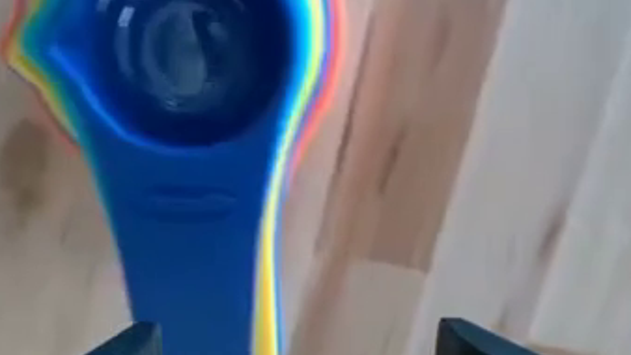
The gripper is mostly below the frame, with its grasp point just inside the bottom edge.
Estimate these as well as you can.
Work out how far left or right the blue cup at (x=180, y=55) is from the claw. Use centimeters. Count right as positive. -2.7
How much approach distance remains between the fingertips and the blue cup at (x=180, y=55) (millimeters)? 61
